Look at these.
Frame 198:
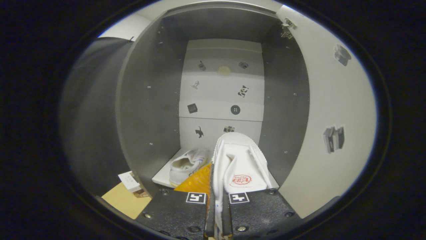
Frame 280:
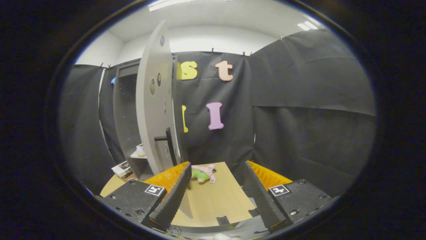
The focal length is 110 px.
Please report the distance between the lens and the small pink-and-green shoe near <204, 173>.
74.8 cm
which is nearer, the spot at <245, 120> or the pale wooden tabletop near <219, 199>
the pale wooden tabletop near <219, 199>
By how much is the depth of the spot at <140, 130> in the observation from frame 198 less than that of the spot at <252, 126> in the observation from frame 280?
94.1 cm
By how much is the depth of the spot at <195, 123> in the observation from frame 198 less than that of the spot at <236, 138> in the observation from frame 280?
75.8 cm
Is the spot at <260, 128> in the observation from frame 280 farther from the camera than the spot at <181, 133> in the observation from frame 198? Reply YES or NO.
YES
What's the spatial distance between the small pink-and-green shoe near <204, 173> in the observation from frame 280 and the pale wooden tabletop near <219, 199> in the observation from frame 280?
29.2 cm
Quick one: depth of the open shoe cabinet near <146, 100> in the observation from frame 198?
21.6 cm
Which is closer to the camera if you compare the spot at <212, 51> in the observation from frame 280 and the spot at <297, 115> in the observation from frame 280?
the spot at <297, 115> in the observation from frame 280
